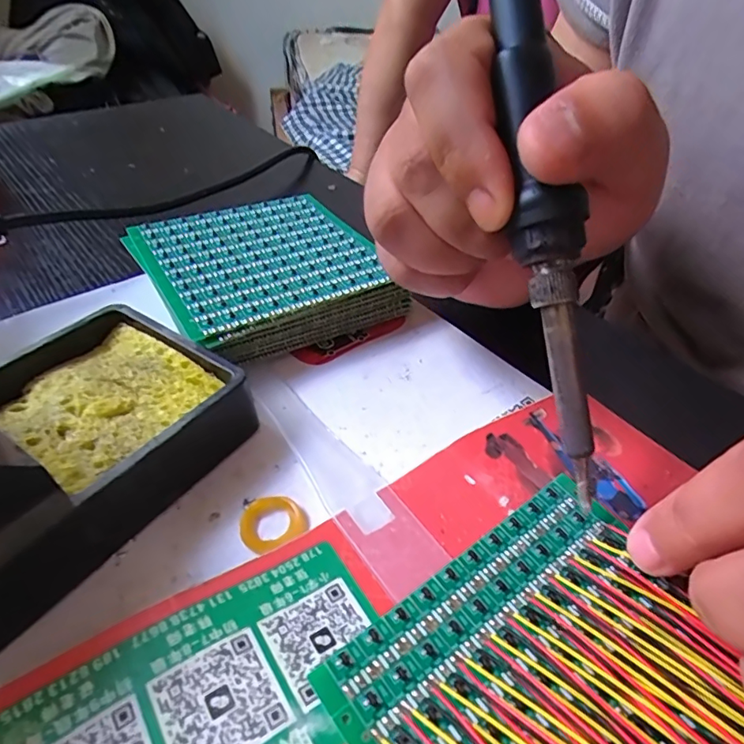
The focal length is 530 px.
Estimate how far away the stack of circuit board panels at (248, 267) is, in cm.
24.1
